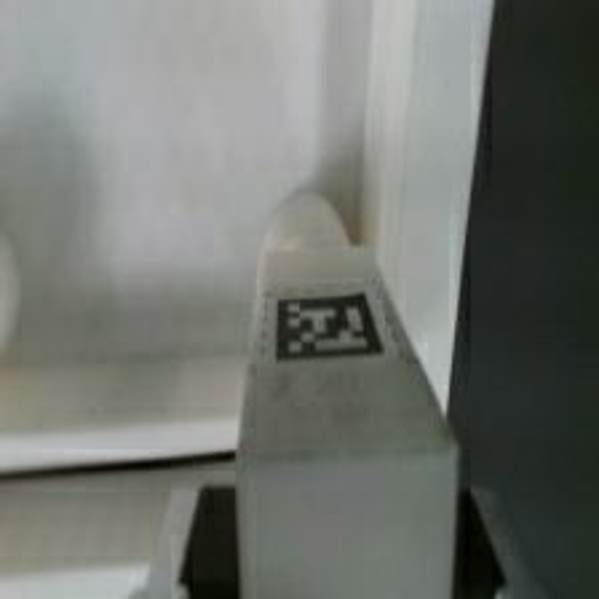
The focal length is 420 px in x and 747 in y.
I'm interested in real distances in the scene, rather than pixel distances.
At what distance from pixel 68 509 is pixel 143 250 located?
0.06 meters

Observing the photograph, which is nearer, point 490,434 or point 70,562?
point 70,562

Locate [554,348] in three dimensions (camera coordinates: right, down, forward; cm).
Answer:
(10.3, 1.3, 17.4)

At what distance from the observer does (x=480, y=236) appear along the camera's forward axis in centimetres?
15.9

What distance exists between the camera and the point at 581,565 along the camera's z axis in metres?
0.20

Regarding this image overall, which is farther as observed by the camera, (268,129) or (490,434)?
(490,434)

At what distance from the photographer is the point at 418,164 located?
4.80 inches

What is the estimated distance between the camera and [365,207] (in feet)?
0.47

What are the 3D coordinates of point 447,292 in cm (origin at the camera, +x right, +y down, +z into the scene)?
(4.5, 0.0, 13.2)

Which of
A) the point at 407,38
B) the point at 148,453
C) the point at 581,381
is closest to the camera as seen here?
the point at 407,38

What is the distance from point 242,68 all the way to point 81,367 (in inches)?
3.19

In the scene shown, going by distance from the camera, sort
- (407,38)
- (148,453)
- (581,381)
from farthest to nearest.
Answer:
(581,381)
(148,453)
(407,38)

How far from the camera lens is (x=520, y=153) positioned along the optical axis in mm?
153

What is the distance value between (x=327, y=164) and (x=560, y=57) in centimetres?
8.3

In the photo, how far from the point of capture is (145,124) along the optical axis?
13.5cm

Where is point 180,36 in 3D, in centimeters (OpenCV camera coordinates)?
(-3.8, -4.5, 13.1)

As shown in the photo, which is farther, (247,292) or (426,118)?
(247,292)

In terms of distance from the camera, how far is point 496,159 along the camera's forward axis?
0.15 metres

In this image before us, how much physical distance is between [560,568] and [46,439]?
221 millimetres

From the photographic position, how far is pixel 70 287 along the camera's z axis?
5.71 inches

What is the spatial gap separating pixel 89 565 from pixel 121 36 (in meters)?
0.10

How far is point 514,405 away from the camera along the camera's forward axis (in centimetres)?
17.9

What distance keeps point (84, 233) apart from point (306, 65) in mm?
80
